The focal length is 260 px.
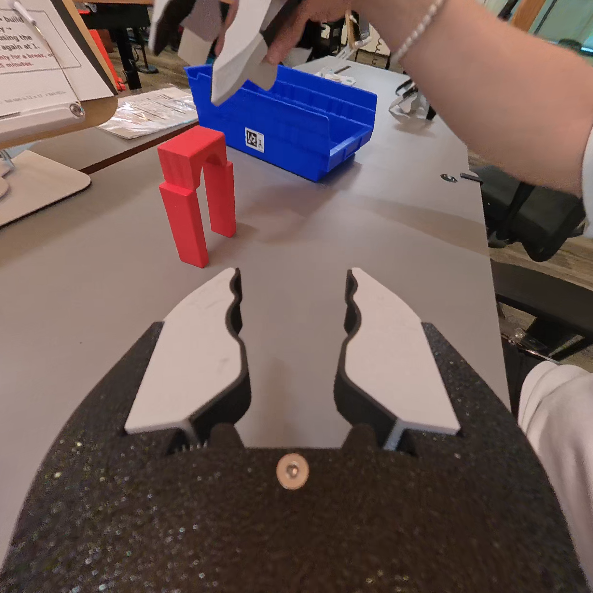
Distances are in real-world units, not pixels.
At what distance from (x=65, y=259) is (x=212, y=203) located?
6.48 inches

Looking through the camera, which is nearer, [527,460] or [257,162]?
[527,460]

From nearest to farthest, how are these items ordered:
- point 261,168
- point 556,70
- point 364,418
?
1. point 364,418
2. point 556,70
3. point 261,168

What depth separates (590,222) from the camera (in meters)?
0.281

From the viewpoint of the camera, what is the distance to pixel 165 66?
3.316m

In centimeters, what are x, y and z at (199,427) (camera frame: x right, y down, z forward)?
(-2.4, 3.1, 6.4)

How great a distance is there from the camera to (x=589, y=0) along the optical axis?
4001mm

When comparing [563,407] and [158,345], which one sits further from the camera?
[563,407]

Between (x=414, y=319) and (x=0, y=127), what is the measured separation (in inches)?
14.36

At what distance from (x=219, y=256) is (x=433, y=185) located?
0.447m

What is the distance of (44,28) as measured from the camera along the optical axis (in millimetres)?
255

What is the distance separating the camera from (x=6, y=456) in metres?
0.170

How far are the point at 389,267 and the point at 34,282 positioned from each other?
1.264 feet

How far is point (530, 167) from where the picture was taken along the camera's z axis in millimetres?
290

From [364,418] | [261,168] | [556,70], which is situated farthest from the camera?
[261,168]

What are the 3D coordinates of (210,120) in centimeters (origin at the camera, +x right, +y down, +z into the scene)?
(-15.9, -32.6, 47.6)

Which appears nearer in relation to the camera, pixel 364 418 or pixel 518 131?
pixel 364 418

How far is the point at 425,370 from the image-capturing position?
2.92 inches

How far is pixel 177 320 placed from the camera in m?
0.091

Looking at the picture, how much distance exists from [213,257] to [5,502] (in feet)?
0.781

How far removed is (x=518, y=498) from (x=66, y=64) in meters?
0.454

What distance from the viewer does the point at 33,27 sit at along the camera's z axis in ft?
0.812

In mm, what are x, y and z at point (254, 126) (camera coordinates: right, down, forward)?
(-71, -289, 438)
